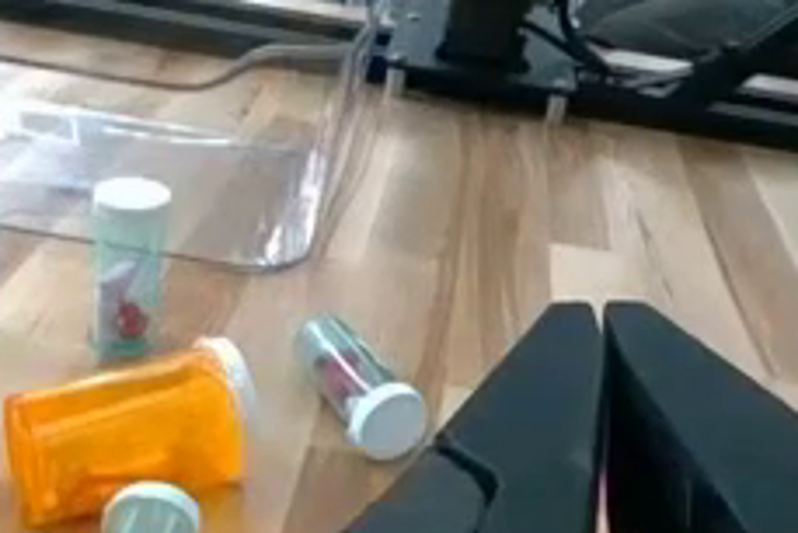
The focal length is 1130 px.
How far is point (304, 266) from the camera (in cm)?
50.3
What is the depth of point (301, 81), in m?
0.724
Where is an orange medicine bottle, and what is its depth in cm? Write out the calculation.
Position in the image: (113, 430)
Endpoints: (12, 456), (254, 403)
Span in pixels = √((254 - 12)² + (456 - 403)²) = 248 px
True span ≈ 7.2 cm
Distance = focal length · true span / span in pixels = 1130 · 7.2 / 248 = 32.8 cm
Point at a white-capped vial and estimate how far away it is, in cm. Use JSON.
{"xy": [378, 402], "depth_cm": 35.7}
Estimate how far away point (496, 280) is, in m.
0.521
